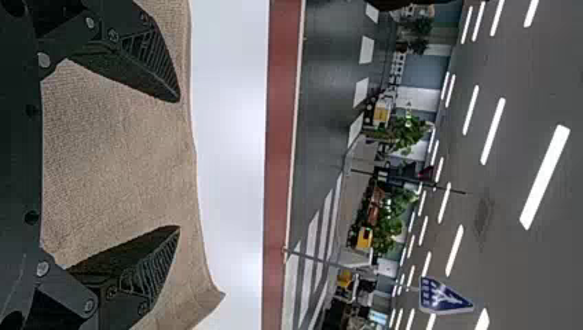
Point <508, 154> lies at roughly 184.0 in from the camera.
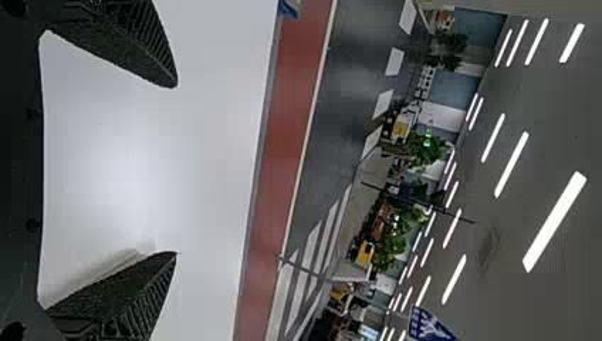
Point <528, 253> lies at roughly 144.6 in from the camera.
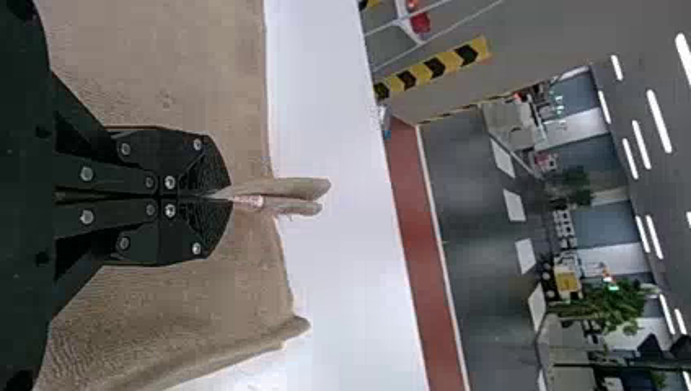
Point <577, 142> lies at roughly 507.1 in from the camera.
